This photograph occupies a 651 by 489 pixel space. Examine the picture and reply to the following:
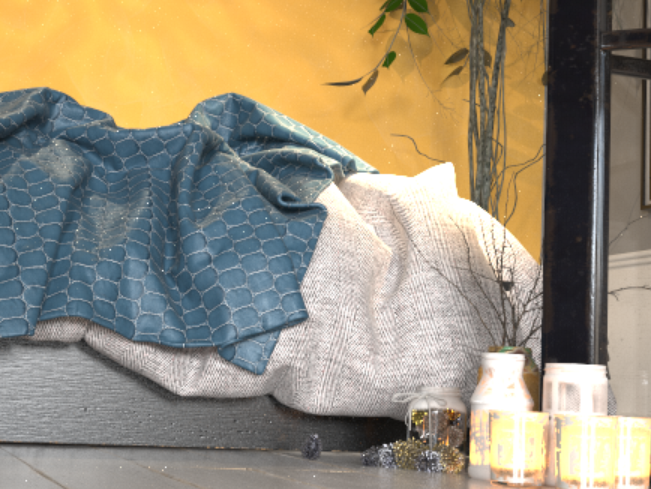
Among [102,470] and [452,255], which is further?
[452,255]

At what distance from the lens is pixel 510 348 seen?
2.15 meters

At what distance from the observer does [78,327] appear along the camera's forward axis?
7.02 feet

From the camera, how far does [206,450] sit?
229 cm

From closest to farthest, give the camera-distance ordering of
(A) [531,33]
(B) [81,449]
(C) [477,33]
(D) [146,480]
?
(D) [146,480] → (B) [81,449] → (C) [477,33] → (A) [531,33]

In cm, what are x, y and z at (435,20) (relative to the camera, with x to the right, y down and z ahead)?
(41, -84, 490)

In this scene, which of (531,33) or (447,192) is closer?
(447,192)

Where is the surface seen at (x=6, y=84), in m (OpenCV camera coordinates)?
(-1.05, -0.53, 4.38)

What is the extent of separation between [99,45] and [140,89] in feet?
0.66

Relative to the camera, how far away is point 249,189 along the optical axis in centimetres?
231

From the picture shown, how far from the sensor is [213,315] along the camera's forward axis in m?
2.17

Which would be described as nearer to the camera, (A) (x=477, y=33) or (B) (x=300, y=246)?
(B) (x=300, y=246)

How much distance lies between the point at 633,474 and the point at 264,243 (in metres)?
0.77

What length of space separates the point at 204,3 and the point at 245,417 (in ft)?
8.46

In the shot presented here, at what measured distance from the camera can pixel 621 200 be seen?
1966 mm

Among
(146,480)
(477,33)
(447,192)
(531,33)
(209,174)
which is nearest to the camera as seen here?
(146,480)

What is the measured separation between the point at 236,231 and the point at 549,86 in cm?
58

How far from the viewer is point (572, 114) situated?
200 centimetres

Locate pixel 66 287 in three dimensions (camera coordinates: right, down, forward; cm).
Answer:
(-41, 7, 211)

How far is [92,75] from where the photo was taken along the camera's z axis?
14.7 ft

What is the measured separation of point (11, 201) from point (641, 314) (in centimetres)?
102

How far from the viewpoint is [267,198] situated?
7.90ft

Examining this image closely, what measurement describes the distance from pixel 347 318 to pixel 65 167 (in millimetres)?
555
